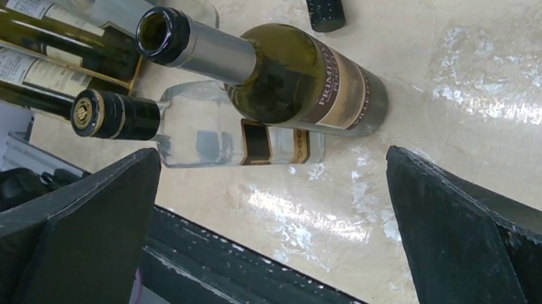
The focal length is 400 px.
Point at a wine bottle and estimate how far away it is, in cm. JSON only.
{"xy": [297, 86], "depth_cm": 26.5}
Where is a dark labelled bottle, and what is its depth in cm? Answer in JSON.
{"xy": [24, 19], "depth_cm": 53.3}
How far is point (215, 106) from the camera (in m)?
0.30
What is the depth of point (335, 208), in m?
0.44
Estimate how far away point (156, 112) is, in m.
0.27
